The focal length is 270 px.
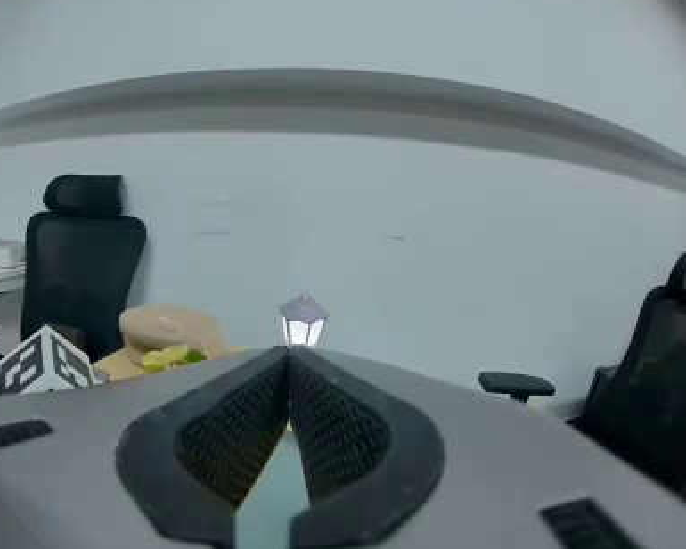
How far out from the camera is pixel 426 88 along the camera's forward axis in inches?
30.07

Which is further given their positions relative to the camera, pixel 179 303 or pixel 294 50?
pixel 179 303

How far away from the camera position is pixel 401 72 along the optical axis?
0.682 m

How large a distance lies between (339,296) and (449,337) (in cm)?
46.8

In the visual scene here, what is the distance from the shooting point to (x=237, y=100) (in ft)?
2.540

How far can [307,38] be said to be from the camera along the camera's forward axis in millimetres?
628

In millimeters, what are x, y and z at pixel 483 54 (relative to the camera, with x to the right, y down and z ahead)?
(519, -700, 697)

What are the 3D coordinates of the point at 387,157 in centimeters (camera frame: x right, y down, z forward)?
(16.5, -39.5, 88.1)

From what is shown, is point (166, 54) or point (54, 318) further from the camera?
point (54, 318)

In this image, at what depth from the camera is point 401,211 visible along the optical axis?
92.5 cm

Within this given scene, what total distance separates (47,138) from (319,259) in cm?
140.6

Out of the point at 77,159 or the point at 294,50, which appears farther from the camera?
the point at 77,159

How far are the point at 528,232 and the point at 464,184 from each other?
347mm

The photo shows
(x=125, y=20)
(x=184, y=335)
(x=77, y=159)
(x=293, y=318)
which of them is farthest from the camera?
(x=77, y=159)

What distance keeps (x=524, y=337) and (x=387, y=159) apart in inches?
37.26

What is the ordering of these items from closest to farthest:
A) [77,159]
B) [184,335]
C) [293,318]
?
[293,318] → [184,335] → [77,159]

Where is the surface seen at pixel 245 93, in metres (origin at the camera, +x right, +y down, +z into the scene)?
(-0.333, -0.639, 0.771)

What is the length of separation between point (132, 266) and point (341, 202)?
0.776 meters

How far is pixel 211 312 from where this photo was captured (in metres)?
0.932

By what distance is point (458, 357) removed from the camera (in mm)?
1090

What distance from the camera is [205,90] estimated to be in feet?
2.383

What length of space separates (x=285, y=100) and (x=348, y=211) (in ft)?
1.489

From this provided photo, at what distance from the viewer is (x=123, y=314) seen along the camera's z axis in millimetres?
456
